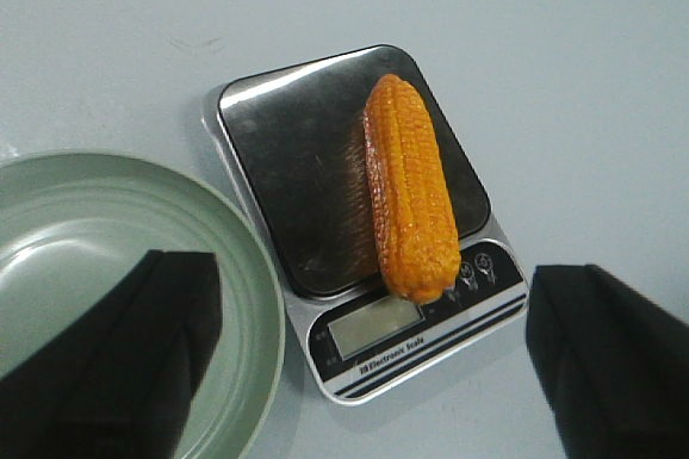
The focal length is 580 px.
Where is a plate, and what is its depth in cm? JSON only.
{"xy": [84, 214], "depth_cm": 31.7}
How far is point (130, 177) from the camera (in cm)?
32.5
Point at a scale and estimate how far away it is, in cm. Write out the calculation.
Location: (292, 148)
Endpoints: (303, 64), (435, 363)
Apparent span = √((435 − 303)² + (363 − 64)²) = 327 px
Actual span ≈ 19.2 cm
Distance from the camera = focal length × actual span ÷ apparent span = 580 × 19.2 ÷ 327 = 34.1 cm
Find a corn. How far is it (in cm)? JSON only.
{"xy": [414, 222], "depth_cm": 30.0}
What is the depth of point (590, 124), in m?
0.47
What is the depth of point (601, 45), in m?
0.51
